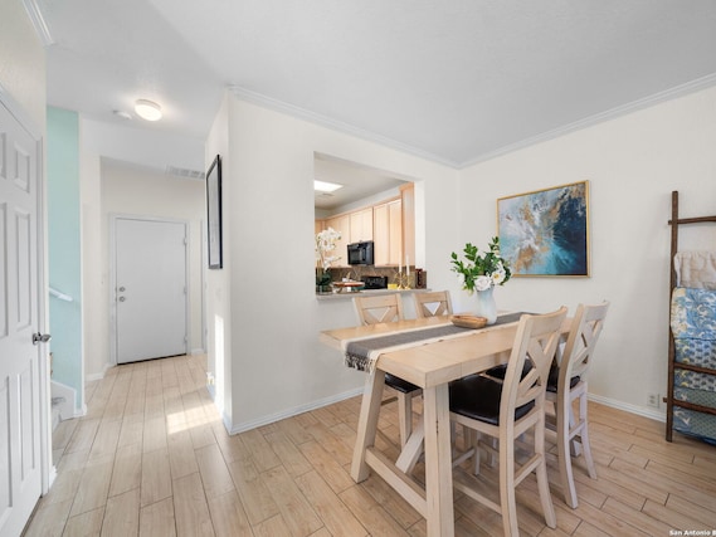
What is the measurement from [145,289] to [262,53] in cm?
358

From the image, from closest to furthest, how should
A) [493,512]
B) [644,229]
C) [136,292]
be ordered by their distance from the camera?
[493,512], [644,229], [136,292]

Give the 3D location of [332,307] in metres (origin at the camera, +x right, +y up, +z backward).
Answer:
(-0.22, -0.36, -2.66)

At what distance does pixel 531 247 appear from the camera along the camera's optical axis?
112 inches

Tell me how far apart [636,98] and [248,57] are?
2872 millimetres

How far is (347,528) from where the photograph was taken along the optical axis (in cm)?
133

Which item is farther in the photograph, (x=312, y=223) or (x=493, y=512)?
(x=312, y=223)

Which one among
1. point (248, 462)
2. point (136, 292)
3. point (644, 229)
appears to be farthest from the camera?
point (136, 292)

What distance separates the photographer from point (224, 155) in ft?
7.51

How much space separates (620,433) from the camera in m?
1.96

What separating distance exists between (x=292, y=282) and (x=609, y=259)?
8.91ft

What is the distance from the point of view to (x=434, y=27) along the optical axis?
1.58 metres

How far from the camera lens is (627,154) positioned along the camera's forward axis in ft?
7.37

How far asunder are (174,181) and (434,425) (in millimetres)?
4635

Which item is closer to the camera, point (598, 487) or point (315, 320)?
point (598, 487)

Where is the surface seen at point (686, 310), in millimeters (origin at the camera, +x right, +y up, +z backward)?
(2253, -283, -1835)

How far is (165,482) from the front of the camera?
170 cm

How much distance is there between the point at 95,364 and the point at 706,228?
5680 millimetres

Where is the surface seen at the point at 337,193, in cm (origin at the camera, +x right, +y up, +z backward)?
(-32, 130, -499)

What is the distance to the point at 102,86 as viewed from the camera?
2.21 m

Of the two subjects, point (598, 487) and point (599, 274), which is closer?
point (598, 487)

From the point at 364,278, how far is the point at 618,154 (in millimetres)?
3967

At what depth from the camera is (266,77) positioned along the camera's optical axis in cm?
206
